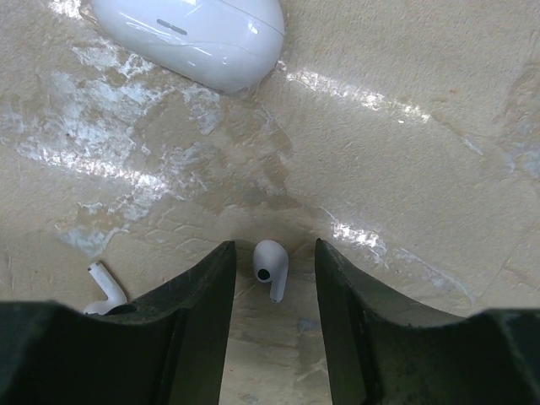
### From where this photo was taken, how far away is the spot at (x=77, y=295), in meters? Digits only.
0.16

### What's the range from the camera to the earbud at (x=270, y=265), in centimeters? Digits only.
14

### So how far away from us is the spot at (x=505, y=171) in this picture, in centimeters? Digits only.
15

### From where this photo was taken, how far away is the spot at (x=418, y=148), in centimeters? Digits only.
14

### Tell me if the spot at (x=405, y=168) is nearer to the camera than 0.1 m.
No

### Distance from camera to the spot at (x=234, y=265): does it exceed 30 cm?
No

